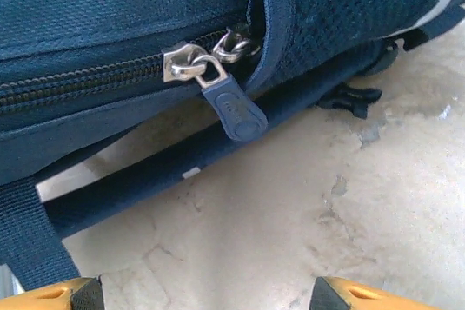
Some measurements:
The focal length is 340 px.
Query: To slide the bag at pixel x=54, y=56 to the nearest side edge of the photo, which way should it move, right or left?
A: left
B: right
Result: A
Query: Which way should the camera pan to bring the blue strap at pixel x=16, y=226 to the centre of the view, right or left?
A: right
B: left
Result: B
